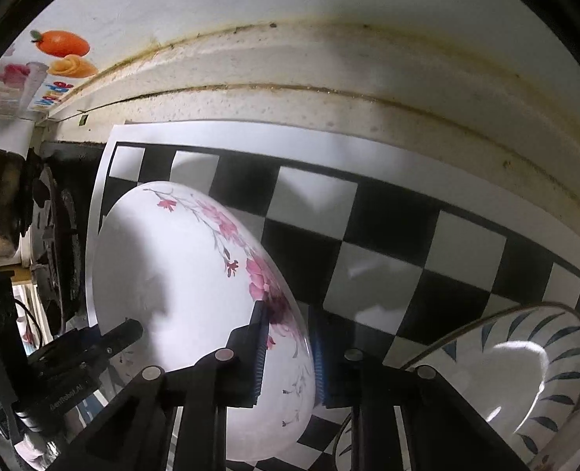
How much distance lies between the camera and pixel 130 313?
0.165 metres

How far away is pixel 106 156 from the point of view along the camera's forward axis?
186 mm

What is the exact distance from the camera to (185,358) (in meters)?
0.156

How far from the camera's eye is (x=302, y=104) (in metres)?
0.126

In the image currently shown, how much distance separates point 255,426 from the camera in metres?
0.116

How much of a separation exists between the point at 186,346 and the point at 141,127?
19.4 centimetres

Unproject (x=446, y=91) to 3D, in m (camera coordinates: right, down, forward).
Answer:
(0.072, -0.067, 0.079)

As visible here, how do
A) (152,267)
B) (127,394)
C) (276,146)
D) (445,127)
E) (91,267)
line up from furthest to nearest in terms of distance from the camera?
(91,267)
(152,267)
(276,146)
(445,127)
(127,394)

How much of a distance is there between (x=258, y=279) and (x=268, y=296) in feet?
0.035

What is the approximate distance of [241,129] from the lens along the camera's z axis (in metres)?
0.140

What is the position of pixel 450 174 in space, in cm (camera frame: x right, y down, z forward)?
(8.2, -3.2, 10.1)

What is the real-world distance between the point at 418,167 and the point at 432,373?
9.4cm

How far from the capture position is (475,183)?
0.095 m

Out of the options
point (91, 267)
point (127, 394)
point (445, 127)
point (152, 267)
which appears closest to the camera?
point (127, 394)

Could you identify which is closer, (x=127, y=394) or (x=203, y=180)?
(x=127, y=394)

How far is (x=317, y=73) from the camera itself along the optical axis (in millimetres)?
108

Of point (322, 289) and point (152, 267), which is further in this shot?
point (152, 267)

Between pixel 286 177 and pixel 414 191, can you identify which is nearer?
pixel 414 191

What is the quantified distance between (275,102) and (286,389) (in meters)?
0.166

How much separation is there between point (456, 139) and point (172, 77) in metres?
0.195

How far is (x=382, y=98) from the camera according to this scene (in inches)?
4.24

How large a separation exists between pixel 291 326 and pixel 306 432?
0.368 ft

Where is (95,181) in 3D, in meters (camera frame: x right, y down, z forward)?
(-0.204, -0.060, 0.188)
